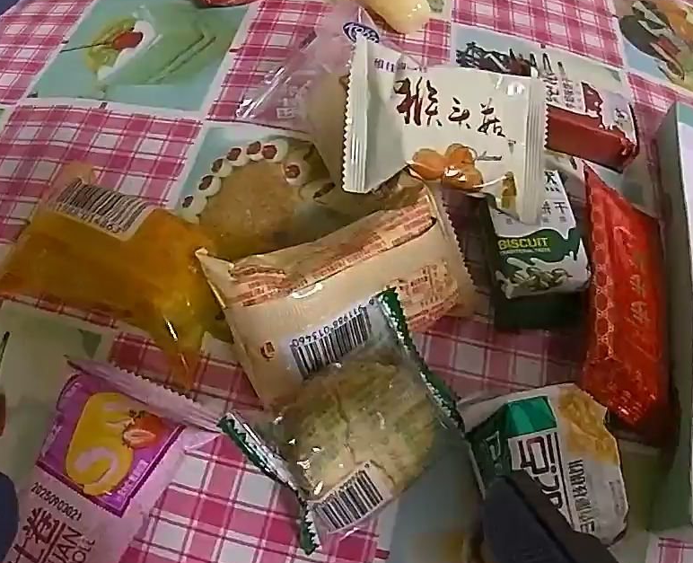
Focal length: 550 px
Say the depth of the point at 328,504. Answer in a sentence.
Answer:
Its depth is about 0.169 m.
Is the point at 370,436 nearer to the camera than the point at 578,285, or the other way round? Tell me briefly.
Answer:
Looks like the point at 370,436.
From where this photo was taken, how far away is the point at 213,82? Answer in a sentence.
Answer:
The depth is 0.290 m.
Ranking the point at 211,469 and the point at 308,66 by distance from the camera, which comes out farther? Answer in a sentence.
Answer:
My answer is the point at 308,66.
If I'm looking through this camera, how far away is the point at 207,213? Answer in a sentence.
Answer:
The point at 207,213 sits about 0.246 m away.
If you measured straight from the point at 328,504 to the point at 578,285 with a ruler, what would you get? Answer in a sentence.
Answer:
I get 0.131 m.
